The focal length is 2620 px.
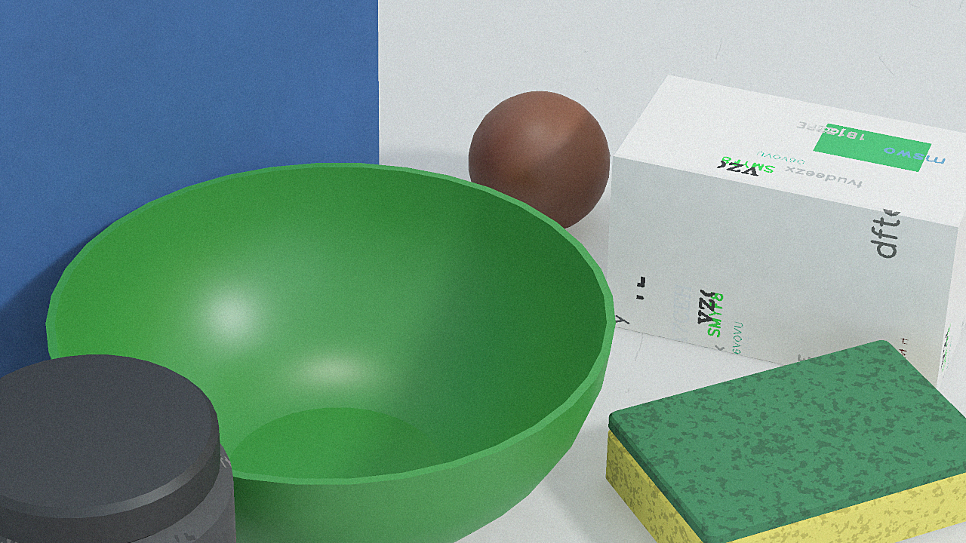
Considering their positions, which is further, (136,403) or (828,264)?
(828,264)

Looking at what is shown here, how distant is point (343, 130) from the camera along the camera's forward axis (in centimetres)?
99.0

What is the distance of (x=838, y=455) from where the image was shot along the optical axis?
34.91 inches

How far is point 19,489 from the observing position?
0.714 m

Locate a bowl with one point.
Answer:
(355, 342)

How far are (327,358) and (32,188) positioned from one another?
0.132 metres

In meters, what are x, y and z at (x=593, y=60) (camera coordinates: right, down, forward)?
(0.050, -0.095, 1.174)

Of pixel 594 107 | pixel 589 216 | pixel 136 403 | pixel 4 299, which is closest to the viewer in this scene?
pixel 136 403

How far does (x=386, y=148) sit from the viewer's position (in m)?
1.108

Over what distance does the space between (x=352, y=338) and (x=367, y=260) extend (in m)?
0.029

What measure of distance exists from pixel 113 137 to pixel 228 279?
76mm

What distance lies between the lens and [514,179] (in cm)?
102.0

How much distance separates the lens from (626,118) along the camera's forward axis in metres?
1.132

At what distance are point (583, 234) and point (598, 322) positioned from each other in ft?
0.545

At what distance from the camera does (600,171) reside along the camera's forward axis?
1.030 m

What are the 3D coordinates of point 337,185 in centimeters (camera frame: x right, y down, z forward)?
(-5.3, -3.1, 95.7)

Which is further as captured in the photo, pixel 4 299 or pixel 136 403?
pixel 4 299

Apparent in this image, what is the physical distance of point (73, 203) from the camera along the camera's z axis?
0.909 meters
